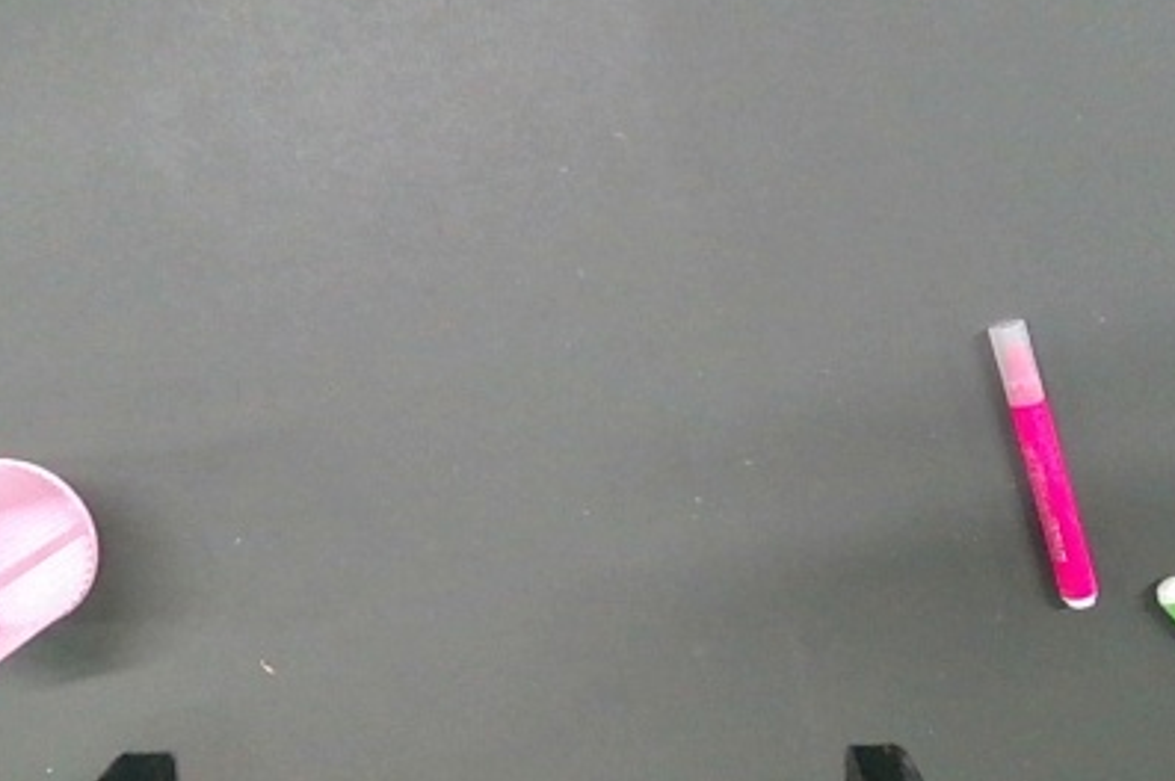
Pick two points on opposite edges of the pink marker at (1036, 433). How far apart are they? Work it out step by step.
Real span ≈ 13.3 cm
Opposite edges: (1006, 320), (1083, 609)
Apparent span = √((1083 - 1006)² + (609 - 320)²) = 299 px
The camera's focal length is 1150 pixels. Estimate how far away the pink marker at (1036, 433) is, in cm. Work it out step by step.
Depth = focal length × real span / apparent span = 1150 × 13.3 / 299 = 51.2 cm
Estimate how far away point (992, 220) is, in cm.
48.6
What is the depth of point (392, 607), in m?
0.530
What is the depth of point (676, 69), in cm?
48.0
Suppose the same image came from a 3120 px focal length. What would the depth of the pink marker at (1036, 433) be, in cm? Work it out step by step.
Depth = focal length × real span / apparent span = 3120 × 13.3 / 299 = 138.8 cm
